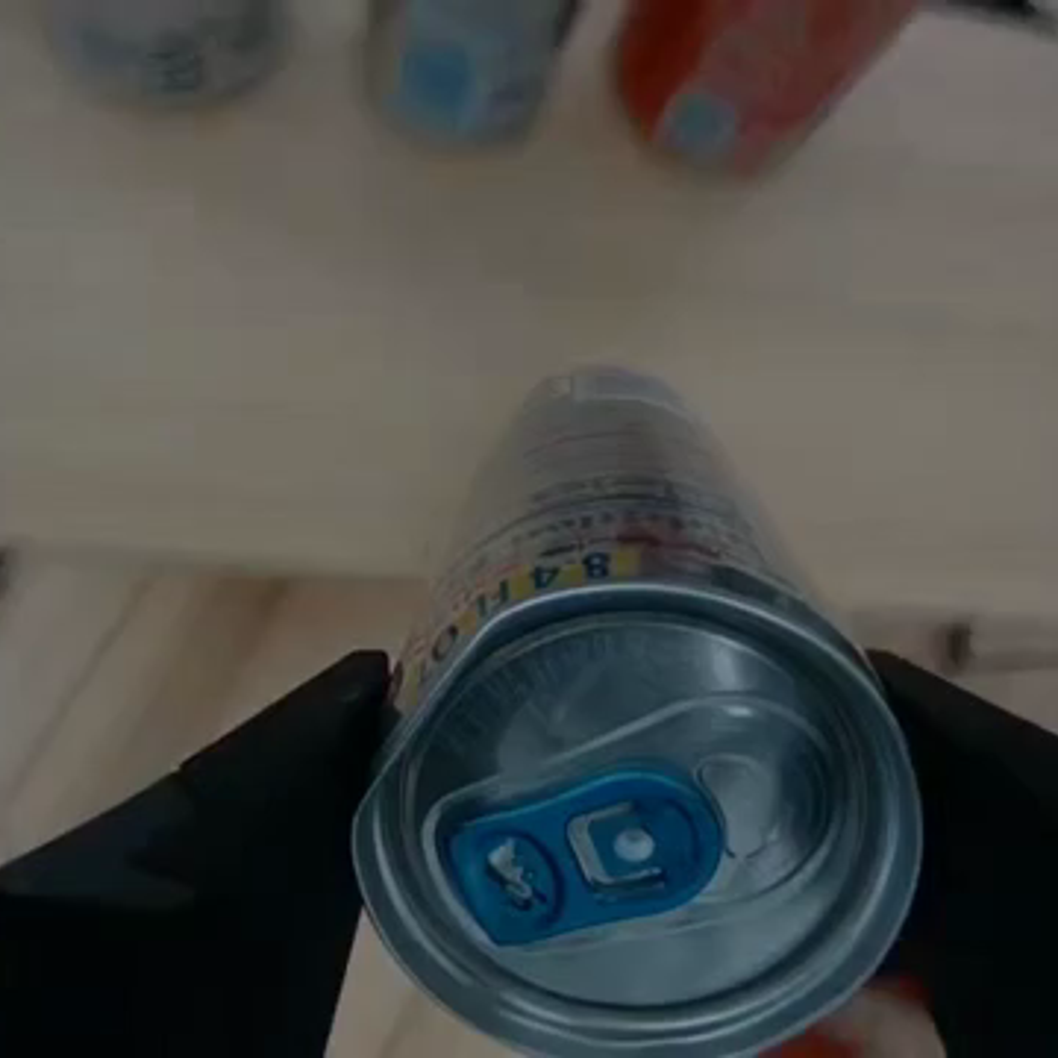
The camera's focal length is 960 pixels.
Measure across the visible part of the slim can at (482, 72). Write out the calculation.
True size ≈ 4.7 cm
Endpoints: (371, 72), (551, 72)
Size in pixels = 551 − 371 = 180 px
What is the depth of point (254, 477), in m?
0.230
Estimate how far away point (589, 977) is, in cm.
8.9
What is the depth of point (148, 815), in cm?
6.7
